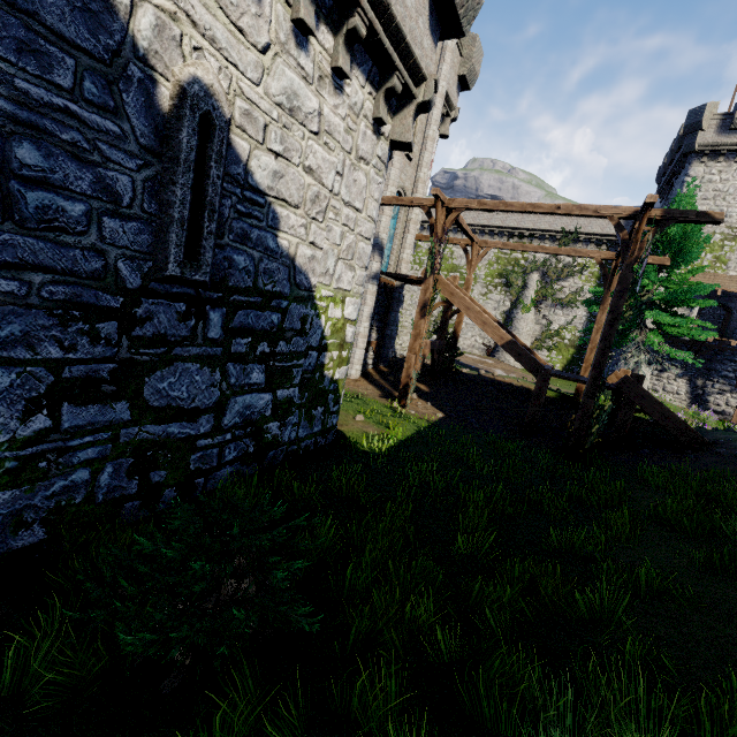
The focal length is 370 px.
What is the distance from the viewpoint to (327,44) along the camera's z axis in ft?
19.4

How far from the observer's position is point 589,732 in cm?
315

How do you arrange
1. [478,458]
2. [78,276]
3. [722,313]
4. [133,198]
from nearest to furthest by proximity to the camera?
[78,276] < [133,198] < [478,458] < [722,313]

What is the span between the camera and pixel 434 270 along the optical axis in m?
13.8

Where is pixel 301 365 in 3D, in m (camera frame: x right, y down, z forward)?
(-1.36, -0.06, 7.43)

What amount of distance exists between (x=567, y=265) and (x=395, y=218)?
25.8 m

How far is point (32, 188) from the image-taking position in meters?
3.32

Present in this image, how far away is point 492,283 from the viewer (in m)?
39.5

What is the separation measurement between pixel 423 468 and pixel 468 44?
2121 cm

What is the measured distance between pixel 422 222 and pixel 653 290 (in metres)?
29.4

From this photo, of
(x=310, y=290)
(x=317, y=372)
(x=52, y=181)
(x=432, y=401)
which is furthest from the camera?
(x=432, y=401)

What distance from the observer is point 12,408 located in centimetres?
359

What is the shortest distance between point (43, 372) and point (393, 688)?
4516 millimetres

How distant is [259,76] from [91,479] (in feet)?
18.5

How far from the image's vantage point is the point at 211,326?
534 cm

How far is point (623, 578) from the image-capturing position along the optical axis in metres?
5.50

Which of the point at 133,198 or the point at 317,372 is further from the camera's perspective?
the point at 317,372

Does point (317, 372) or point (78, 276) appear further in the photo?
point (317, 372)

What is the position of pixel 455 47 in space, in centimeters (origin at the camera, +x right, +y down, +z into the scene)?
(417, -1538, 1767)

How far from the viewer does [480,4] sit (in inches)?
313

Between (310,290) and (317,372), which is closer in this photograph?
(310,290)

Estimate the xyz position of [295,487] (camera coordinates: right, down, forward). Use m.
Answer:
(-1.28, 2.08, 6.44)

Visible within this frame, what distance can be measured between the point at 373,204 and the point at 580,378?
1075 cm
